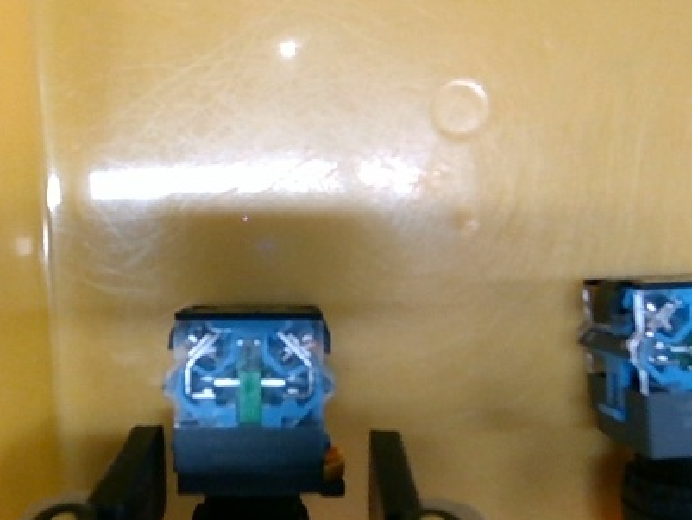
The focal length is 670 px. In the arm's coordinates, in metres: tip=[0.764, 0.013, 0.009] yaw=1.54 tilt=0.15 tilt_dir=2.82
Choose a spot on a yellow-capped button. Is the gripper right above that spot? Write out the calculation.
Yellow-capped button: pixel (252, 448)
Where the gripper would land: (269, 467)
Error right in the image ≈ -0.003 m
Error up in the image ≈ 0.011 m
Image right, in the arm's axes = (cos(yaw), sin(yaw)) = (cos(1.54), sin(1.54)) = (0.031, 1.000)
Image up, in the arm's axes = (-sin(yaw), cos(yaw)) = (-1.000, 0.031)
Move = error right · image right + error up · image up = -0.003 · (0.031, 1.000) + 0.011 · (-1.000, 0.031) = (-0.011, -0.003) m
Target = tip + move = (0.764, 0.013) + (-0.011, -0.003) = (0.753, 0.010) m
Length of the move = √((-0.011)² + (-0.003)²) = 0.011 m
Lined up (within 0.02 m)? 0.011 < 0.02, so yes
